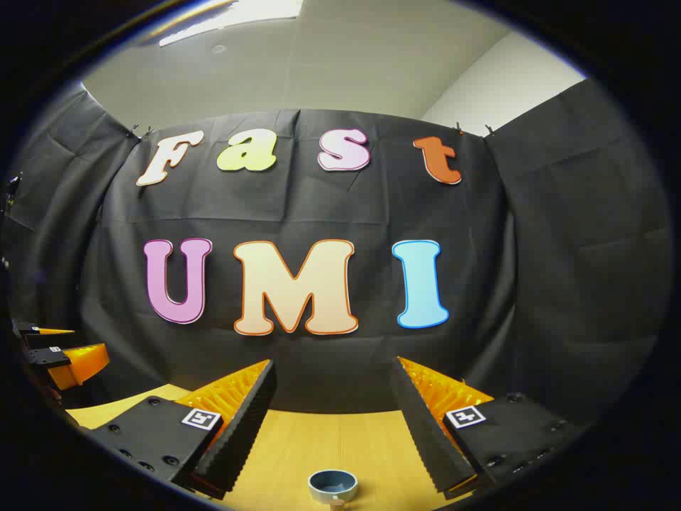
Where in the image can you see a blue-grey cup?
(333, 485)

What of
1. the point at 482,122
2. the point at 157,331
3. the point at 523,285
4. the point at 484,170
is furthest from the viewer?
the point at 482,122

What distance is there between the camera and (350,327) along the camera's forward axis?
610 mm

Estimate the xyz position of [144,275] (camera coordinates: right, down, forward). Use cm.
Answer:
(-61.3, 6.6, 50.9)

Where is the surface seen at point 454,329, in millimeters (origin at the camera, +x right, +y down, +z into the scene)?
(364, 264, 621)

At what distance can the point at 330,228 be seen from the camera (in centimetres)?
68.9

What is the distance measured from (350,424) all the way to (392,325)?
37.1 centimetres

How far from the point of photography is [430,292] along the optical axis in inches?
25.33

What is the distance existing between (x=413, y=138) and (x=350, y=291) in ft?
2.54

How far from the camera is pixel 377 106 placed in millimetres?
1933

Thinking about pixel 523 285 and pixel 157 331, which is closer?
pixel 157 331

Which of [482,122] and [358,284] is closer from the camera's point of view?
[358,284]

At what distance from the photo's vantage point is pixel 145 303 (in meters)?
0.50

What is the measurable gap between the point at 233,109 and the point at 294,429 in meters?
2.54

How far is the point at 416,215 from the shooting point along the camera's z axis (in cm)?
72.7

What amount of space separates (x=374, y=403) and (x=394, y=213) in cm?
70.5

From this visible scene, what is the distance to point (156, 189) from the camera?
0.54 metres

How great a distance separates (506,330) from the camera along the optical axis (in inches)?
24.82
